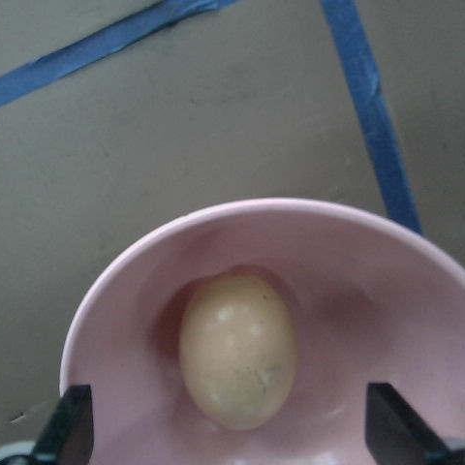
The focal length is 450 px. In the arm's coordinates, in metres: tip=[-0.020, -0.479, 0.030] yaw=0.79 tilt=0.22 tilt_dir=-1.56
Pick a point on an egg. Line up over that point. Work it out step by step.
Egg: at (237, 351)
Where the gripper would land: (226, 394)
Error right in the image ≈ 0.004 m
Error up in the image ≈ 0.018 m
Image right, in the arm's axes = (cos(yaw), sin(yaw)) = (cos(0.79), sin(0.79)) = (0.704, 0.710)
Image up, in the arm's axes = (-sin(yaw), cos(yaw)) = (-0.710, 0.704)
Move = error right * image right + error up * image up = 0.004 * (0.704, 0.710) + 0.018 * (-0.710, 0.704) = (-0.010, 0.016) m
New position = tip + move = (-0.020, -0.479) + (-0.010, 0.016) = (-0.030, -0.463) m
Distance to move = sqrt((-0.010)^2 + 0.016^2) = 0.019 m
Lined up to begin with (within 0.02 m)? 0.019 < 0.02, so yes
